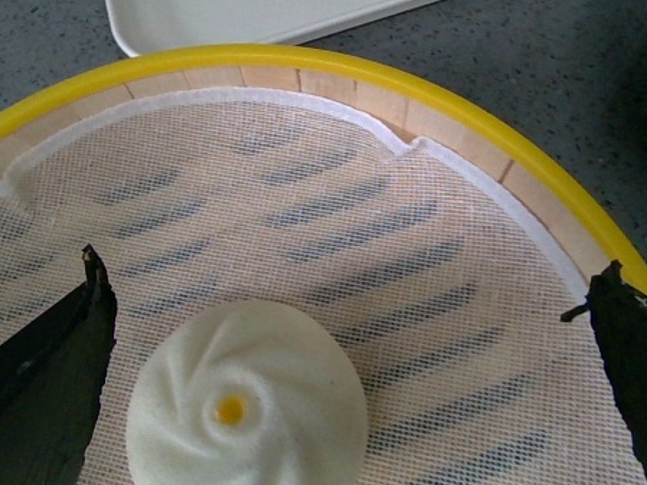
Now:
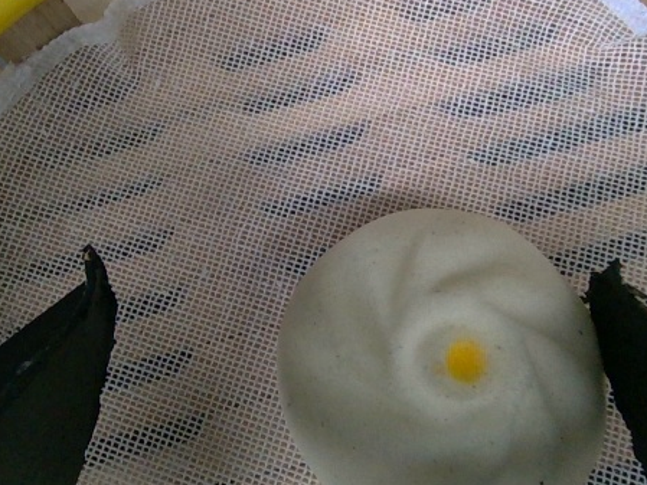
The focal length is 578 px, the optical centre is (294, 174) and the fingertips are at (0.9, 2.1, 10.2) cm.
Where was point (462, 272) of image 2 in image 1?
[240, 347]
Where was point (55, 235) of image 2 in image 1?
out of view
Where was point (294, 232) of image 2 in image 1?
[156, 327]
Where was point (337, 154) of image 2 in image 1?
[189, 263]
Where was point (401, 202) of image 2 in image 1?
[236, 296]
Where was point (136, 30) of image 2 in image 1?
[32, 183]
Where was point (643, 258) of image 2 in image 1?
[417, 322]
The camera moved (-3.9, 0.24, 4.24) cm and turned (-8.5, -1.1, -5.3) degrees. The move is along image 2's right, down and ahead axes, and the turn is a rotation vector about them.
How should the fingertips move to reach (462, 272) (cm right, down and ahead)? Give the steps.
In image 1: (240, 347)
Lens distortion: small
With the camera's turn undone = (240, 347) rotated by (8.5, 1.1, 5.3) degrees = (241, 252)
Parallax in x = 241 - 462 = -221 px
Pixels from centre = 241 - 294 = -53 px
Depth = (focal length * move right - pixels from centre * move ahead) / parallax = (578 * (-3.9) - (-53) * 4.24) / (-221) = (-2254.2 - (-224.72)) / (-221) = -2029.48 / (-221) = 9.2 cm
Right of the camera = (x - centre x) * depth / focal length = (462 - 294) * 9.2 / 578 = 2.7 cm
Down from the camera = (y - centre y) * depth / focal length = (272 - 174) * 9.2 / 578 = 1.6 cm
Offset = (right, down, depth) - fingertips = (2.7, 1.6, 9.2) - (0.9, 2.1, 10.2) = (1.8, -0.5, -1.0) cm
If I closed now, would that point be between the fingertips? maybe
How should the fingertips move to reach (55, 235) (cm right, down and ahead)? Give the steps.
In image 1: out of view, so can't triangulate
Depth by eye: about 12.8 cm
Right of the camera = (x - centre x) * depth / focal length = (55 - 294) * 12.8 / 578 = -5.3 cm
Down from the camera = (y - centre y) * depth / focal length = (235 - 174) * 12.8 / 578 = 1.4 cm
Offset = (right, down, depth) - fingertips = (-5.3, 1.4, 12.8) - (0.9, 2.1, 10.2) = (-6.2, -0.7, 2.6) cm
If I closed now, would that point be between the fingertips? no
